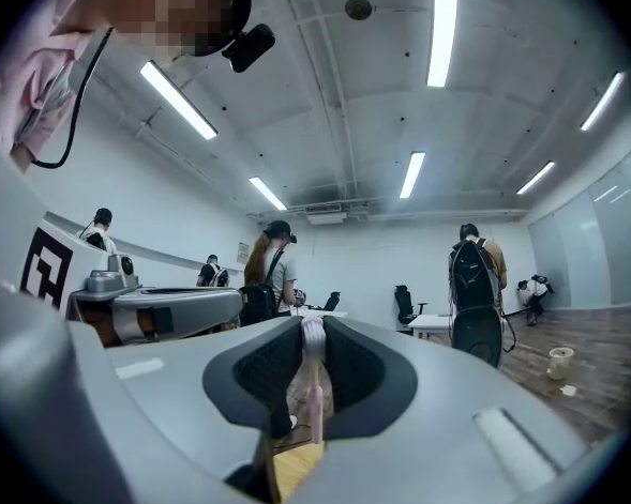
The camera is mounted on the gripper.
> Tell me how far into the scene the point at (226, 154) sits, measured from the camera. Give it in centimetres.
246.8 centimetres.
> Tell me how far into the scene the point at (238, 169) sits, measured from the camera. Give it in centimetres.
288.2 centimetres.
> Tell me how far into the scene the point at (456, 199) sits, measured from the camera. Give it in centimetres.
328.5 centimetres.
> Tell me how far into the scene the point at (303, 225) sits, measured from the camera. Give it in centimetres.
460.4 centimetres.
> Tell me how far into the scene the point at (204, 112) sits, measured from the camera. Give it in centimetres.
159.8 centimetres.
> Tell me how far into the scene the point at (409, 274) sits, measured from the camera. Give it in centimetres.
348.4 centimetres.
